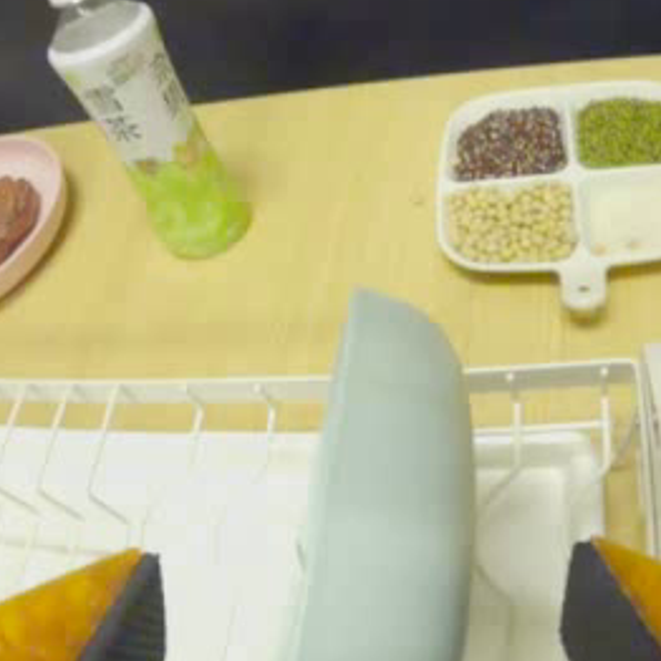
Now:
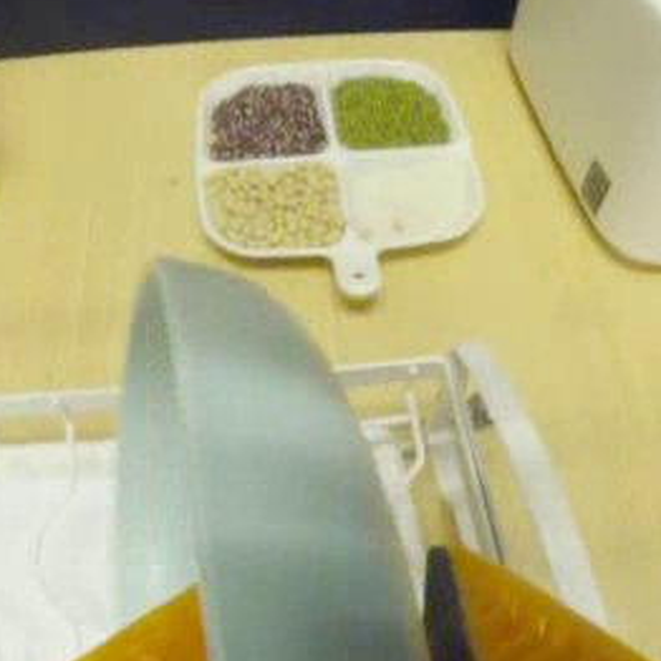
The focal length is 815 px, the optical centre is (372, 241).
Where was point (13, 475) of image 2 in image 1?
[225, 463]
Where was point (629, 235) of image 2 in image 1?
out of view
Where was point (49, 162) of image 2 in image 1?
[303, 184]
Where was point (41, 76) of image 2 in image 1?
[302, 108]
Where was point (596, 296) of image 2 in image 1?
out of view
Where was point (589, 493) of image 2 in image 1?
out of view
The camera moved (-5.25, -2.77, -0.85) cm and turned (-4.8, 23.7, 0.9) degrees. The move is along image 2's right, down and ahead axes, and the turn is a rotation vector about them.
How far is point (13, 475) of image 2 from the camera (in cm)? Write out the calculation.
In image 1: (225, 463)
Lens distortion: too large to triangulate
Estimated depth ≈ 33.7 cm
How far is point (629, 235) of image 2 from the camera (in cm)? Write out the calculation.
In image 1: out of view, so can't triangulate
Estimated depth ≈ 44.3 cm
